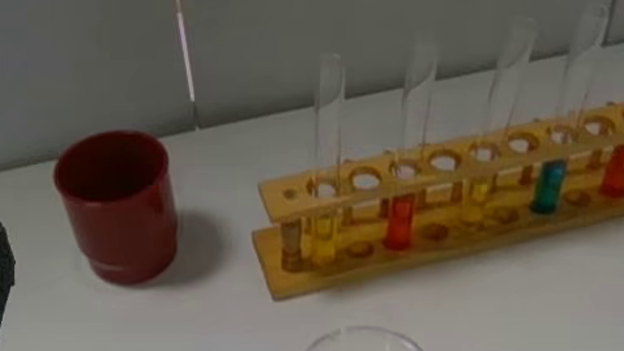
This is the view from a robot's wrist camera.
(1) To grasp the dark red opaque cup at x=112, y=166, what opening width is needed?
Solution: Approximately 75 millimeters.
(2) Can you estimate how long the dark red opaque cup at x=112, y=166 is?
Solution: Approximately 111 millimeters.
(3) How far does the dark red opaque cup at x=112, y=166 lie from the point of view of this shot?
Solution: Approximately 627 millimeters.
